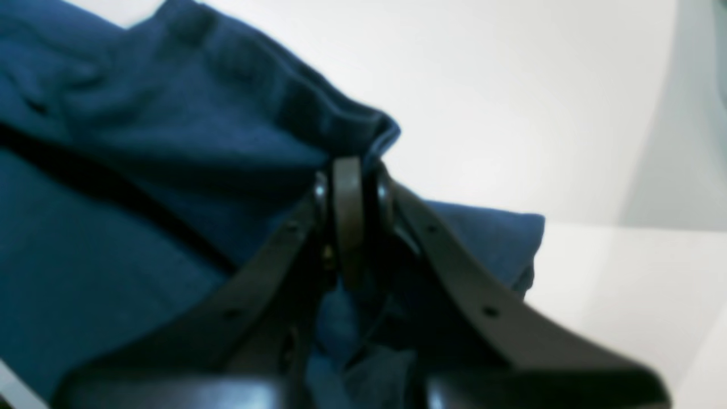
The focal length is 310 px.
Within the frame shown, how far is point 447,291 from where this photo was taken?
0.207 ft

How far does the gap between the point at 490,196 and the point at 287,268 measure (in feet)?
0.568

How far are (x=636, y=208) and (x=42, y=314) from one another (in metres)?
0.365

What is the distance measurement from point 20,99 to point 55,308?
0.105 metres

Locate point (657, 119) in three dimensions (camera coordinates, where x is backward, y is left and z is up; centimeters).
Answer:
(-24.5, -23.3, 6.8)

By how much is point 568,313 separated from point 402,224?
0.178 meters

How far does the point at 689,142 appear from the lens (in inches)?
9.68

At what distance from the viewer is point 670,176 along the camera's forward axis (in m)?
0.236

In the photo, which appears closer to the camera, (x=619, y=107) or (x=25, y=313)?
(x=25, y=313)

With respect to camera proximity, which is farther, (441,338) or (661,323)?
(661,323)

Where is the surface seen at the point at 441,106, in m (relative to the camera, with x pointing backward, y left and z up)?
(-0.214, -0.053, 0.068)

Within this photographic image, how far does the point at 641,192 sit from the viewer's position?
0.751ft

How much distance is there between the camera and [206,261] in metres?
0.159

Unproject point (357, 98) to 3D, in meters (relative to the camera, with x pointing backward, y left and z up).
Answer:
(-0.205, 0.004, 0.070)

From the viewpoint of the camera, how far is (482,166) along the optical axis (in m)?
0.211

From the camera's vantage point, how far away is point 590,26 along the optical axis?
25.1 cm

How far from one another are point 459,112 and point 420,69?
0.134 ft

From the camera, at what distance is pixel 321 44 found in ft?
0.684

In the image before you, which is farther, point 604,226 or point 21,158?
point 604,226

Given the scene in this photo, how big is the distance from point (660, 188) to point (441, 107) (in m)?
0.180

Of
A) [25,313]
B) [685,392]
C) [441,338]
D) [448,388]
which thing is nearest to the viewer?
[448,388]

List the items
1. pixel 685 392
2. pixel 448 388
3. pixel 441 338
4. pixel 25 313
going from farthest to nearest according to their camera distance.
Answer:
pixel 685 392 → pixel 25 313 → pixel 441 338 → pixel 448 388

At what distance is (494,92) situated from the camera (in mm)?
223
